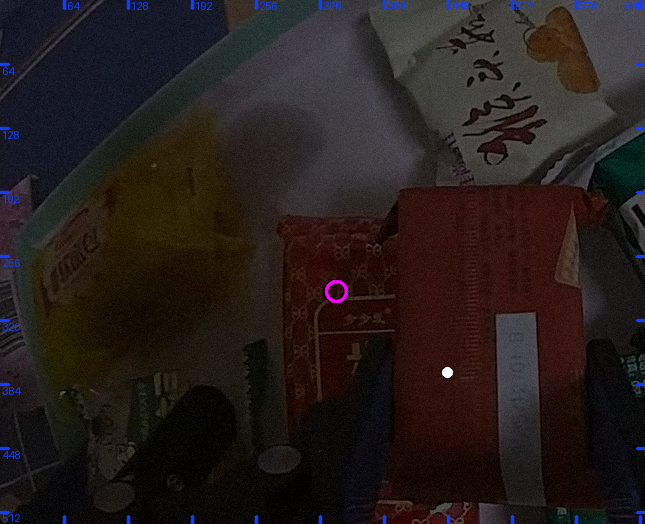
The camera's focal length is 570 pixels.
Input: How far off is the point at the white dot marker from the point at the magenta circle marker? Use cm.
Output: About 6.1 cm
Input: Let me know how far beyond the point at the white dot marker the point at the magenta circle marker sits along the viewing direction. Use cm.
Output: About 5.6 cm
